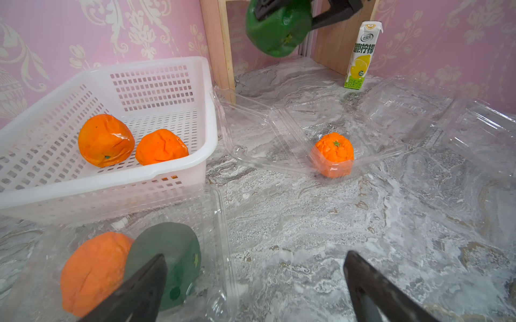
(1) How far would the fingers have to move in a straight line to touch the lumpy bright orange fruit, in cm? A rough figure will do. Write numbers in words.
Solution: Sixteen centimetres
